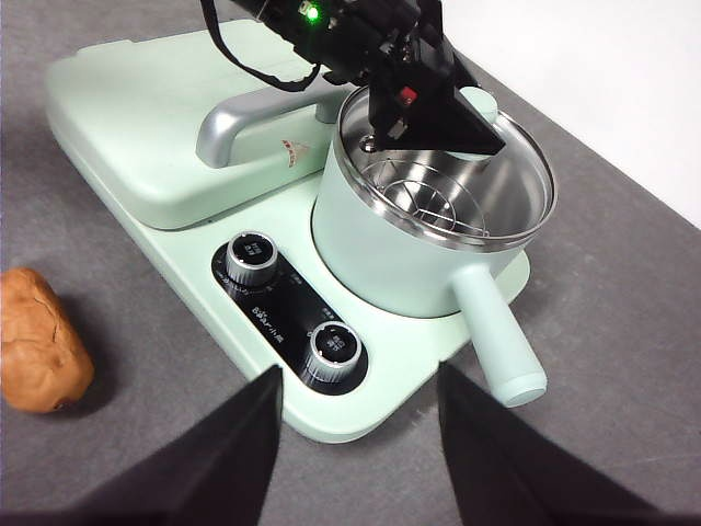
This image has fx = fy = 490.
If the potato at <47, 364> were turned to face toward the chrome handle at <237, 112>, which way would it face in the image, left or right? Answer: right
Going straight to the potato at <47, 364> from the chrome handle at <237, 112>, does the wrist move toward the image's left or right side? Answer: left
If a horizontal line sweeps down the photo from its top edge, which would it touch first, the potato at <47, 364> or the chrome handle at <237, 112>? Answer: the chrome handle
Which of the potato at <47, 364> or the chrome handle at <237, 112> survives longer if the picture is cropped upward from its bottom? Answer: the chrome handle
